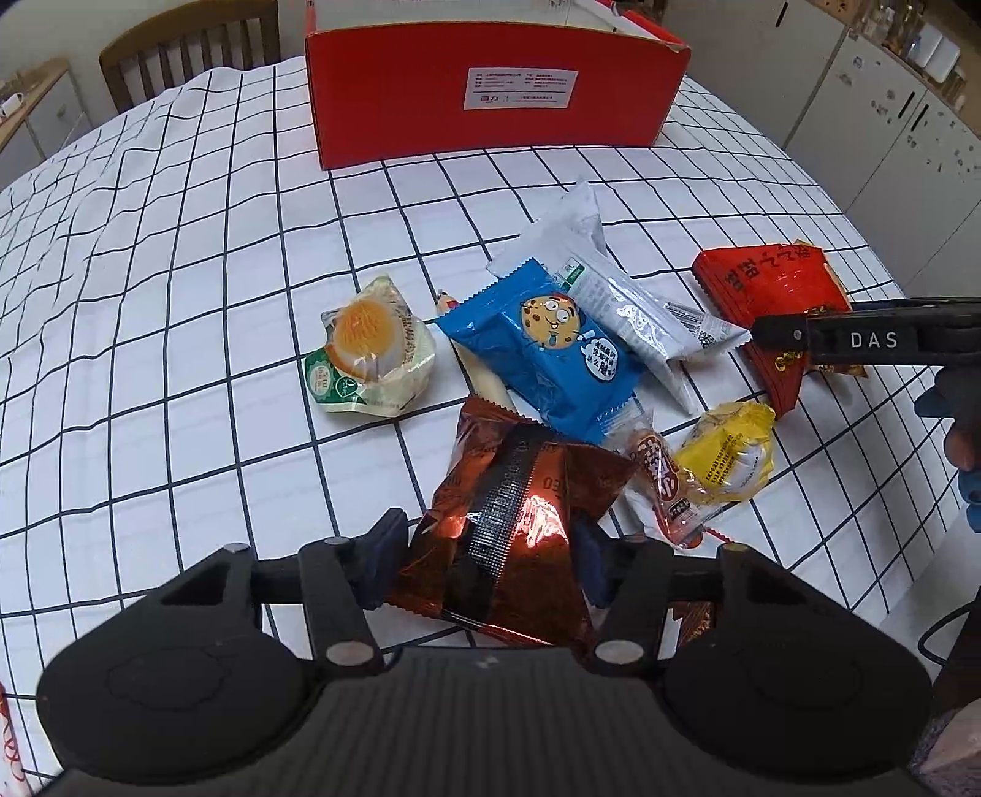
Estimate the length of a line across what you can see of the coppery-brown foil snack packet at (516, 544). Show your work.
True size ≈ 6.8 cm
Opposite edges: (482, 632), (559, 435)
Size in the image = √((559 - 482)² + (632 - 435)²) = 212 px
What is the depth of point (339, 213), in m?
0.26
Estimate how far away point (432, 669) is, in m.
0.06
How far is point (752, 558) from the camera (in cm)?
8.5
